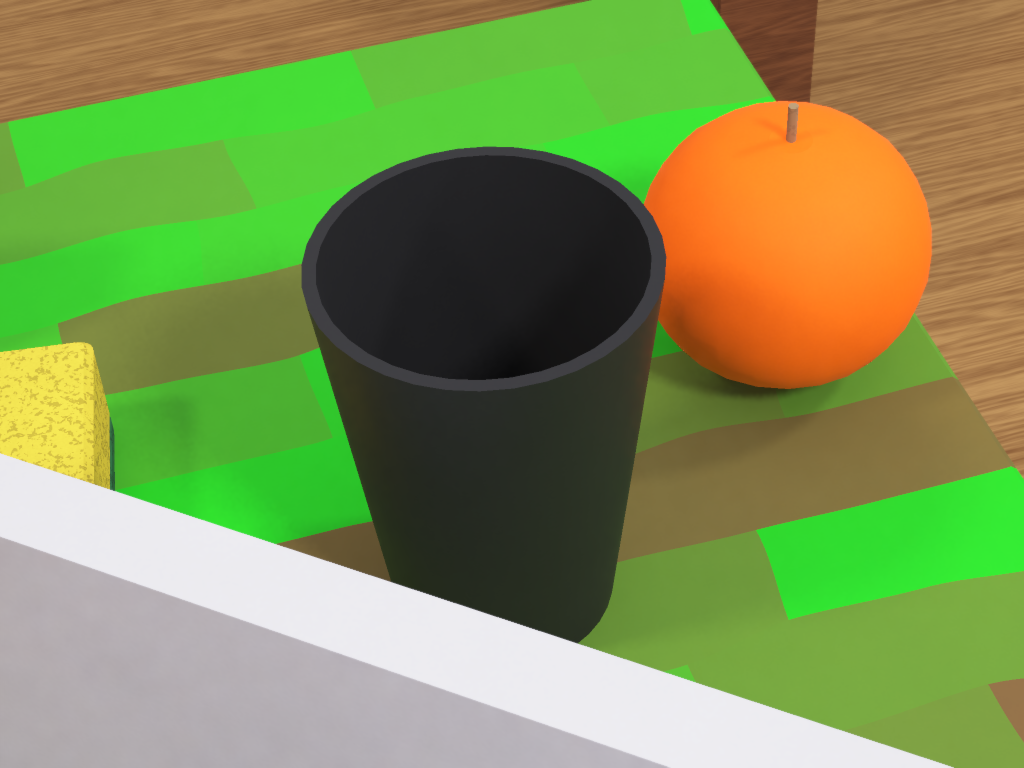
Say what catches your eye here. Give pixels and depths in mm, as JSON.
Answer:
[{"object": "cup", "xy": [487, 306], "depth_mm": 465}]

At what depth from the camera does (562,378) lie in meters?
0.392

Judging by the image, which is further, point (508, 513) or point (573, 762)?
point (508, 513)

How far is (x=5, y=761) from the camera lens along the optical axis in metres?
0.326

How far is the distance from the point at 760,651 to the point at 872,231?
10.3 cm

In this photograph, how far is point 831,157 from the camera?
490 millimetres

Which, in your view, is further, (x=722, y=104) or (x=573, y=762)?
(x=722, y=104)

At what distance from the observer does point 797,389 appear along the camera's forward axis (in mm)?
529

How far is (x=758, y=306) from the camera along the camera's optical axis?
19.14 inches

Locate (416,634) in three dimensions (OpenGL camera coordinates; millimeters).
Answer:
(-12, -32, -263)

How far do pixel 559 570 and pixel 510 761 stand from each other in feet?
0.599

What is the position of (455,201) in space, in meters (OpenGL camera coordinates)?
(-0.012, 0.040, -0.446)

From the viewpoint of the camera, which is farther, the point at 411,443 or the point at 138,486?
the point at 138,486

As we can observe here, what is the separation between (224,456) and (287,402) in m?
0.024

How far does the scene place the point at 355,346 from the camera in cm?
39.9

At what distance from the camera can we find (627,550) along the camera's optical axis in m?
0.493

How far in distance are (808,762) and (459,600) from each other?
0.208m

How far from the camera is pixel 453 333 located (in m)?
0.468
